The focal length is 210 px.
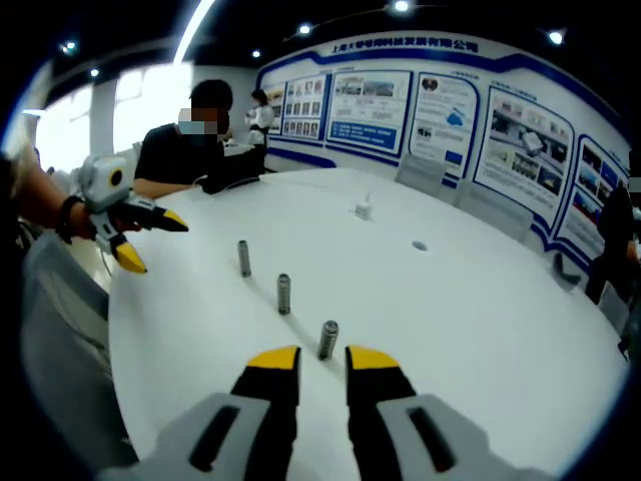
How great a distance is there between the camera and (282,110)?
3246mm

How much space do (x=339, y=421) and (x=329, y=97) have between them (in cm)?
323.0

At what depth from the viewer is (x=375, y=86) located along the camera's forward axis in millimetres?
1899

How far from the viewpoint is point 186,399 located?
5.21 inches

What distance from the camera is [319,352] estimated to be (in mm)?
202

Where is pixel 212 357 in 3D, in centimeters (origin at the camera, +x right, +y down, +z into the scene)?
(-12.0, 11.9, 18.3)

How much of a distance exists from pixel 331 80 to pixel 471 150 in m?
2.10

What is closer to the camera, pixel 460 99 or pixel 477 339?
pixel 477 339

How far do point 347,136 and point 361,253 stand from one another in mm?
2569

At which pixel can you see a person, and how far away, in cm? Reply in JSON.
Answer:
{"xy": [195, 150], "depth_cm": 65.1}

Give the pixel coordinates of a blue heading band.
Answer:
(401, 52)

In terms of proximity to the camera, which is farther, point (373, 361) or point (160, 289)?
point (160, 289)

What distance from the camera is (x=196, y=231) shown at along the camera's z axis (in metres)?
0.40

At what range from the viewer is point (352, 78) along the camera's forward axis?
205.8cm

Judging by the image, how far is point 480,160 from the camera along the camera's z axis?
1436 millimetres

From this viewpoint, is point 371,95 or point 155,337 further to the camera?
point 371,95

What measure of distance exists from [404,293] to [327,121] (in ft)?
9.76

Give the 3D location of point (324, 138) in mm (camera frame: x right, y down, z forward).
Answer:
(4, -1592, 2785)

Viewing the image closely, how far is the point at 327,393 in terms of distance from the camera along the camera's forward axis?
0.562 feet
